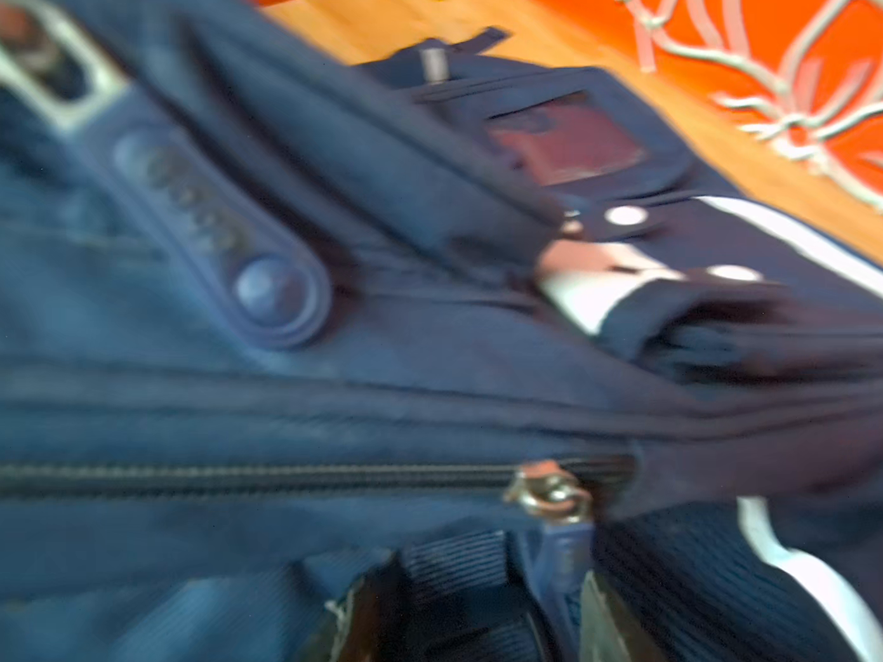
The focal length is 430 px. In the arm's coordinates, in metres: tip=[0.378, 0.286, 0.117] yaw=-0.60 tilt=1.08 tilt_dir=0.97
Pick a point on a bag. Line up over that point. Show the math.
Bag: at (380, 399)
Spot straight below the gripper: (474, 628)
Error right in the image ≈ -0.016 m
Error up in the image ≈ 0.024 m
Image right, in the arm's axes = (cos(yaw), sin(yaw)) = (cos(-0.60), sin(-0.60)) = (0.825, -0.565)
Image up, in the arm's axes = (-sin(yaw), cos(yaw)) = (0.565, 0.825)
Move = error right × image right + error up × image up = -0.016 × (0.825, -0.565) + 0.024 × (0.565, 0.825) = (0.000, 0.029) m
Target = tip + move = (0.378, 0.286) + (0.000, 0.029) = (0.378, 0.315) m
Distance to move = √(0.000² + 0.029²) = 0.029 m
Lined up before moving (within 0.02 m)? 0.029 ≥ 0.02, so no
